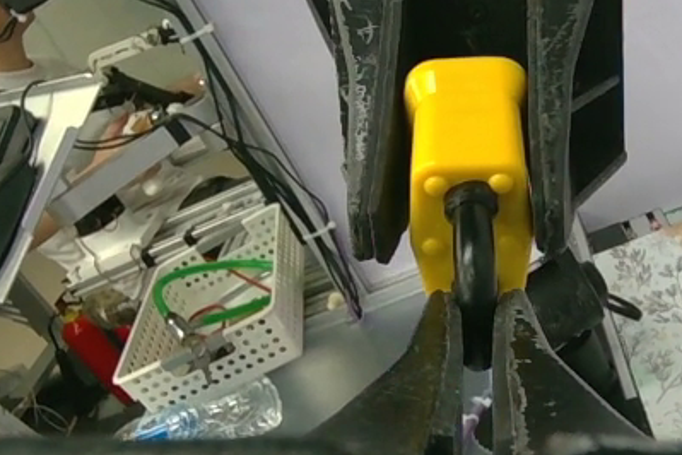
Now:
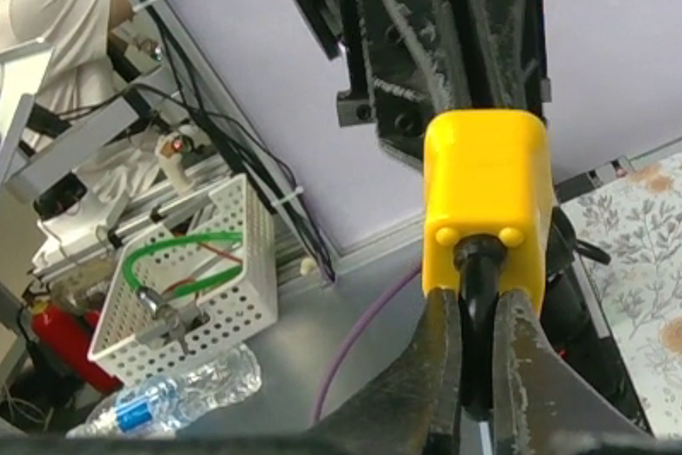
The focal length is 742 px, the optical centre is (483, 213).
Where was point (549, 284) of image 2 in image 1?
[573, 334]
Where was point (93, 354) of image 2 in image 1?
[118, 378]
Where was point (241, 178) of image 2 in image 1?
[275, 208]
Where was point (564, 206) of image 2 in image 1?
[596, 257]
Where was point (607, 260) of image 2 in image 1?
[638, 317]
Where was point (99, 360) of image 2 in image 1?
[124, 384]
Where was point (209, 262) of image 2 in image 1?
[238, 289]
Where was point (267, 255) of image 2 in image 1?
[296, 286]
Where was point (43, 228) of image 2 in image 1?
[80, 244]
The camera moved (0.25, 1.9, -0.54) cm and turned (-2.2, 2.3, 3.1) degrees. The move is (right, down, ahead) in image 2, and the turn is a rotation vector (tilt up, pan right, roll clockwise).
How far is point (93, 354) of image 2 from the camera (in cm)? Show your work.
In image 1: (118, 378)
Lens distortion: small
With the camera's turn undone = (118, 378) rotated by (2.2, -2.3, -3.1) degrees = (92, 372)
Shift in y = 372 - 354 = 18 px
Pixels from centre = 372 - 213 = 159 px
Depth = (focal length * move down - pixels from centre * move ahead) / shift = (742 * 1.9 - 159 * (-0.54)) / 18 = (1409.8 - (-85.86)) / 18 = 1495.66 / 18 = 83.1 cm
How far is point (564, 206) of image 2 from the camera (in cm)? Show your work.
In image 1: (596, 257)
Lens distortion: small
With the camera's turn undone = (596, 257) rotated by (2.2, -2.3, -3.1) degrees = (567, 223)
Shift in y = 223 - 206 = 17 px
Pixels from centre = 223 - 213 = 10 px
Depth = (focal length * move down - pixels from centre * move ahead) / shift = (742 * 1.9 - 10 * (-0.54)) / 17 = (1409.8 - (-5.4)) / 17 = 1415.2 / 17 = 83.2 cm
